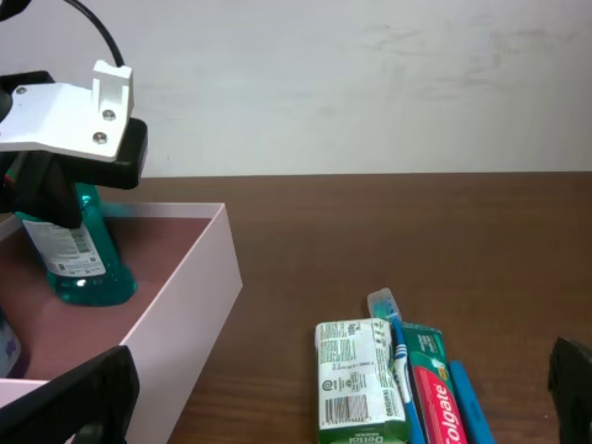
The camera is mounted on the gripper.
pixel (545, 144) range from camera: 55.0cm.
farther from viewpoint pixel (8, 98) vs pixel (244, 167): Pixel (244, 167).
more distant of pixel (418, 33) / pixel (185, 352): Pixel (418, 33).
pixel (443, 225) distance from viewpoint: 46.8cm.
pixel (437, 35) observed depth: 50.6cm.
